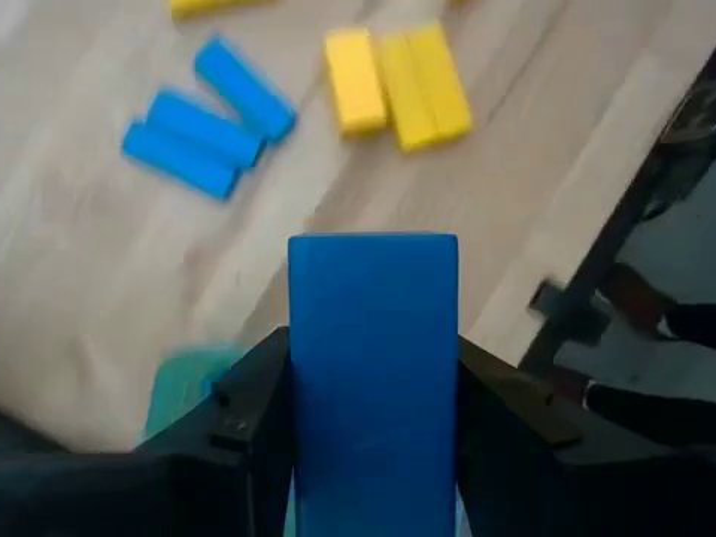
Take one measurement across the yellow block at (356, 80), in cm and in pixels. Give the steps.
Real span ≈ 3.0 cm
Endpoints: (331, 86), (378, 76)
Apparent span = √((378 - 331)² + (86 - 76)²) = 48 px
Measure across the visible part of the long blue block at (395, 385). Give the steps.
Real span ≈ 2.9 cm
Endpoints: (294, 385), (455, 385)
Apparent span = 455 - 294 = 161 px
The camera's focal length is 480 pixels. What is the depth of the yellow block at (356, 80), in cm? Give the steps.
Distance from the camera = focal length × real span / apparent span = 480 × 3.0 / 48 = 30.0 cm
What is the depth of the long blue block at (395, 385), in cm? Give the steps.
Distance from the camera = focal length × real span / apparent span = 480 × 2.9 / 161 = 8.6 cm
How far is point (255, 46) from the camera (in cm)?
32.7
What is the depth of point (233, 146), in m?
0.316
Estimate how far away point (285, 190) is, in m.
0.332
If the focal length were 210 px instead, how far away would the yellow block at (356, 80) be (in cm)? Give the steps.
Distance from the camera = focal length × real span / apparent span = 210 × 3.0 / 48 = 13.1 cm
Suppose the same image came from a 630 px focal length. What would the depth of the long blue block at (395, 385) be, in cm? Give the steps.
Distance from the camera = focal length × real span / apparent span = 630 × 2.9 / 161 = 11.3 cm
